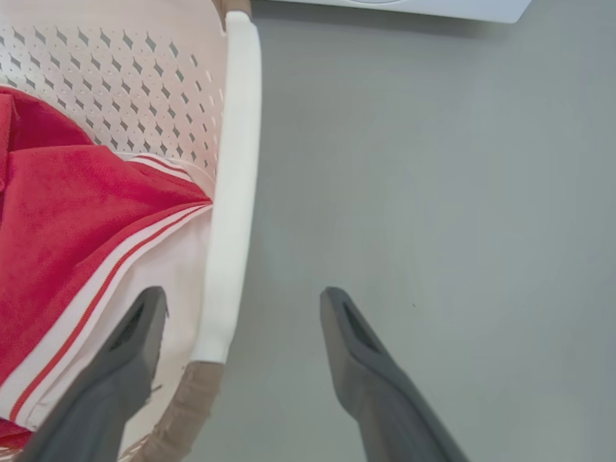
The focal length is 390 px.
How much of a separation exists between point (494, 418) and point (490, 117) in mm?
188

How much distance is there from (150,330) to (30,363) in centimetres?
10.8

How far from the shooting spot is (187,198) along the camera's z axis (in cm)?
22.3

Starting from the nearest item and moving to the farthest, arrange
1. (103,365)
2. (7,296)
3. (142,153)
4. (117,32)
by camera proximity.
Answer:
1. (103,365)
2. (7,296)
3. (117,32)
4. (142,153)

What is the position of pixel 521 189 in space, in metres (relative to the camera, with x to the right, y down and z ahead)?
(0.132, -0.026, 0.269)

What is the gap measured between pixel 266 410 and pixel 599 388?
0.18m

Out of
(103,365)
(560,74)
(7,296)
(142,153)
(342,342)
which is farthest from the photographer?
(560,74)

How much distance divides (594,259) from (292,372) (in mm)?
192

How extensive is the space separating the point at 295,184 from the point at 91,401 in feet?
0.68

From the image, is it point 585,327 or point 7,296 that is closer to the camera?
point 7,296

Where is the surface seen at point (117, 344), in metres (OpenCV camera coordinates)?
(-0.040, 0.024, 0.077)

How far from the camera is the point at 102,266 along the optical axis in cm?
16.9

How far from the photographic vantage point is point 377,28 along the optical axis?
30.2 cm

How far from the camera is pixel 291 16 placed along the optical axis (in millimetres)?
302

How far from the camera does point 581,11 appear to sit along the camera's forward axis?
31.6cm

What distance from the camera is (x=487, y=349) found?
23.6cm

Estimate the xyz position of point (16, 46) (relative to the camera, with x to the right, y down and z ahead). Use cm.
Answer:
(-15.3, -9.9, 17.8)

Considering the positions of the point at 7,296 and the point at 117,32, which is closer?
the point at 7,296

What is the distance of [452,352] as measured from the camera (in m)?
0.23

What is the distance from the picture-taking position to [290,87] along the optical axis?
0.925ft

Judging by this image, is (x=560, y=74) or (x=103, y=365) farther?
(x=560, y=74)

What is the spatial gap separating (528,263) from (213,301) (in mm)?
224

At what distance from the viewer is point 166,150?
0.764 ft
